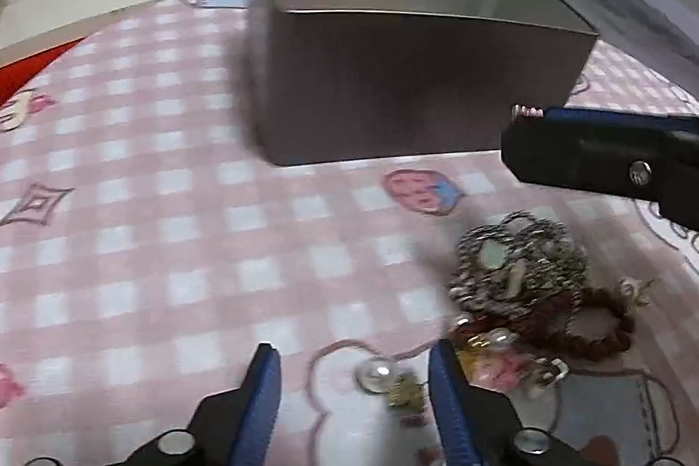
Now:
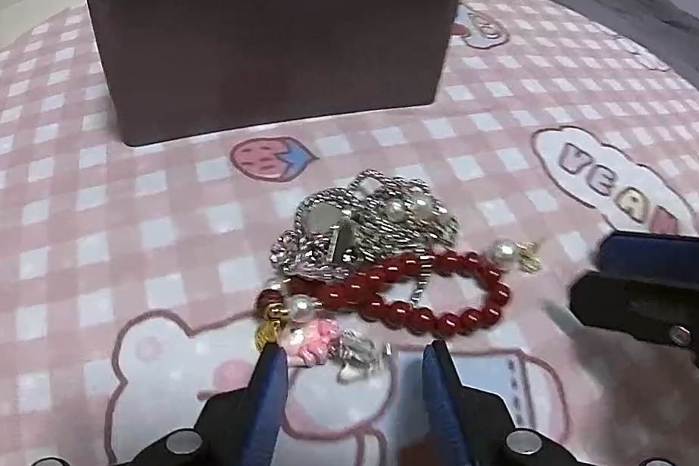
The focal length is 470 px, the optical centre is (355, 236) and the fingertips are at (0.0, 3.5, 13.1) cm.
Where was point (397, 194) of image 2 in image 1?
[549, 235]
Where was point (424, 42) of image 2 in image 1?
[555, 95]
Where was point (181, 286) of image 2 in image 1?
[366, 316]
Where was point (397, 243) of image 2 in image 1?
[554, 280]
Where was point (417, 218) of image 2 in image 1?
[565, 257]
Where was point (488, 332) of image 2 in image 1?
[623, 356]
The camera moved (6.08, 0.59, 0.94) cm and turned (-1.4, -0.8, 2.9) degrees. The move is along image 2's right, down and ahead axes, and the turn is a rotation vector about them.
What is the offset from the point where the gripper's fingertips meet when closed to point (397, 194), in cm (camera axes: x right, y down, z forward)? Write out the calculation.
Match in image 1: (549, 235)
Lens distortion: too large to triangulate
Depth by eye: about 16.0 cm
Right of the camera = (x - centre x) * depth / focal length = (397 - 355) * 16.0 / 470 = 1.4 cm
Down from the camera = (y - centre y) * depth / focal length = (194 - 236) * 16.0 / 470 = -1.4 cm
From the fingertips = (right, down, depth) - fingertips = (1.4, -1.4, 16.0) - (0.0, 3.5, 13.1) = (1.4, -4.9, 2.9) cm
Between the fingers? no
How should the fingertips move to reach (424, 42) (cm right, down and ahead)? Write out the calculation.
Match in image 1: (555, 95)
Lens distortion: too large to triangulate
Depth by eye: about 17.9 cm
Right of the camera: about 2.8 cm
Down from the camera: about -7.9 cm
From the fingertips = (right, down, depth) - fingertips = (2.8, -7.9, 17.9) - (0.0, 3.5, 13.1) = (2.8, -11.4, 4.8) cm
Between the fingers? no
